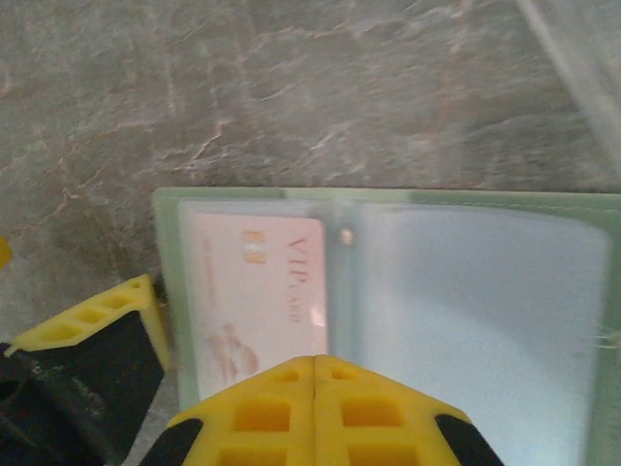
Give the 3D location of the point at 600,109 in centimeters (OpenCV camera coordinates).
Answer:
(7.0, -3.0, 9.2)

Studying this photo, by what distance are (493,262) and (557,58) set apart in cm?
5.5

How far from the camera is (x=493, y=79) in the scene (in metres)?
0.101

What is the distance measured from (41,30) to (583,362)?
0.829ft

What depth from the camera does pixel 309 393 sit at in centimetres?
7.1

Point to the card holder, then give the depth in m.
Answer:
[485, 291], 0.112 m

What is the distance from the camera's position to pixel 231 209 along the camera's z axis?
14.8 cm

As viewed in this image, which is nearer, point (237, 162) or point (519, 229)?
point (519, 229)

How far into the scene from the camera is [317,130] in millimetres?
126

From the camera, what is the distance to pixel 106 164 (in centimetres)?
17.5

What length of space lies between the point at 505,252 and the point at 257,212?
8.4 cm

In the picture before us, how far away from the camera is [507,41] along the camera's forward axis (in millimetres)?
98

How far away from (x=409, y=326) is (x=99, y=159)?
15.6 centimetres

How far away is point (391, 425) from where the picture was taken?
0.234ft

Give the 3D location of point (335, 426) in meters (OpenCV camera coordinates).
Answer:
(0.003, 0.032, 0.061)

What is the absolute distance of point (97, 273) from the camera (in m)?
0.193

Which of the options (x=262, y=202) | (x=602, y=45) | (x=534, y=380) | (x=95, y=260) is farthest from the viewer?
(x=95, y=260)

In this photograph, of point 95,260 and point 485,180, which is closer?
point 485,180
